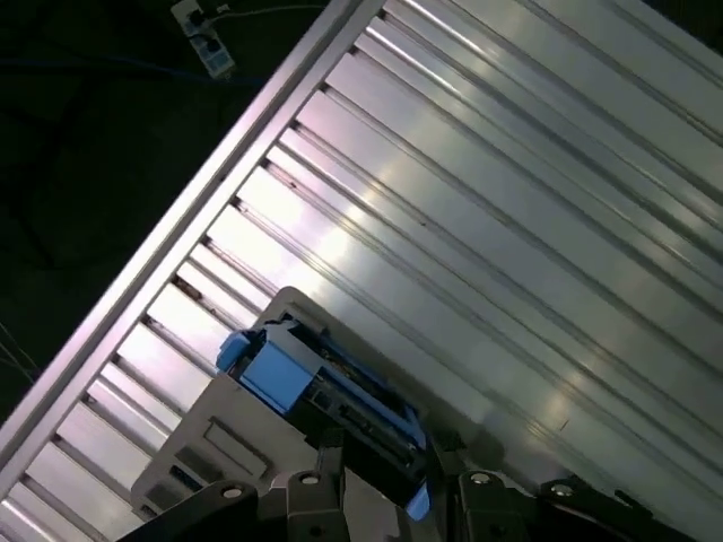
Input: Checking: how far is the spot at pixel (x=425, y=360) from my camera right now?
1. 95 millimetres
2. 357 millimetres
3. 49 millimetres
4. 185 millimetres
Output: 2.
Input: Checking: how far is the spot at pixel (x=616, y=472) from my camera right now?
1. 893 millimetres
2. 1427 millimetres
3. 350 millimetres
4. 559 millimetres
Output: 3.
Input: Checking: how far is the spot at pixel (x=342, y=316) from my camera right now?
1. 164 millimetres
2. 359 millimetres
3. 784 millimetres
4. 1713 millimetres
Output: 2.
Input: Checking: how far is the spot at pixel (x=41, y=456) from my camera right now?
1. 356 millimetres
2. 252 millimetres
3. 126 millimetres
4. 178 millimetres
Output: 1.
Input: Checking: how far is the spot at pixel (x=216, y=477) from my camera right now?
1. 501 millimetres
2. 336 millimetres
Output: 2.
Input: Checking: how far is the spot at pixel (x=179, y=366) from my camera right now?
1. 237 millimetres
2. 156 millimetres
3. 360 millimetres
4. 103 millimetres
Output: 3.
